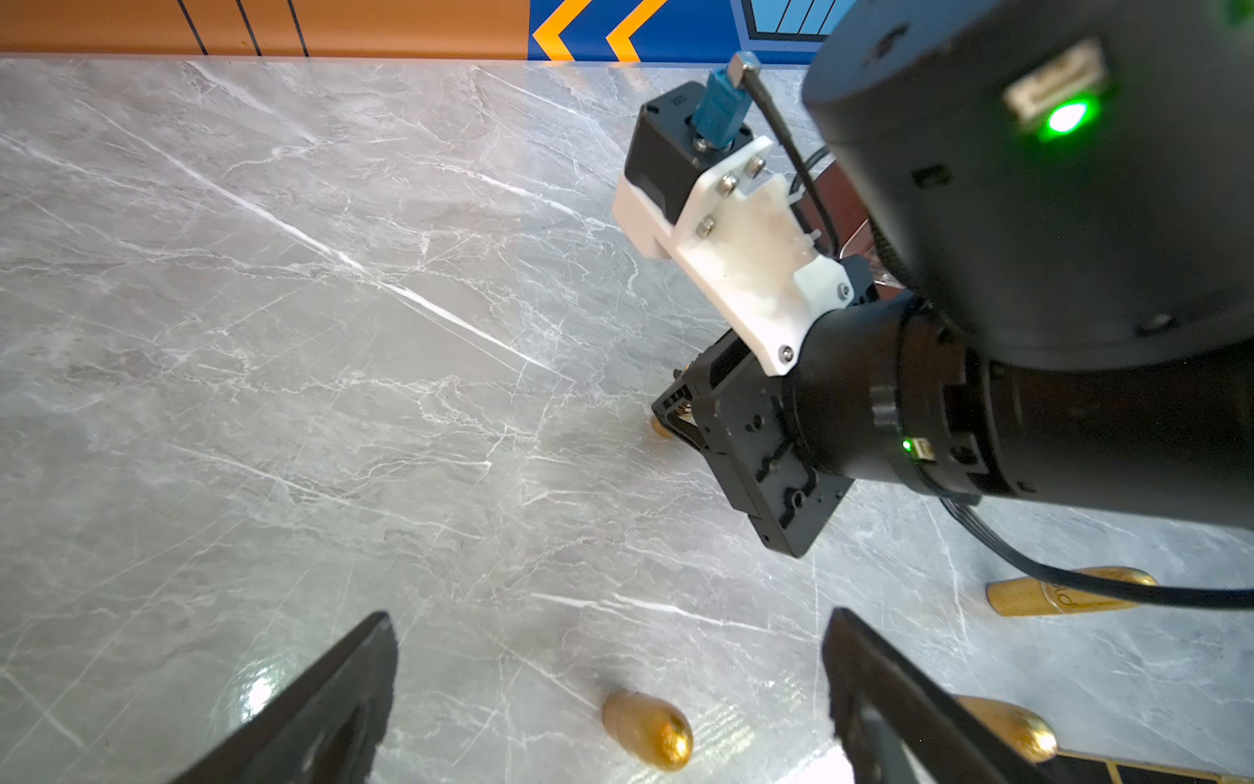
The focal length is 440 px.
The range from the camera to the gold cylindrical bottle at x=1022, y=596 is 24.8 cm.
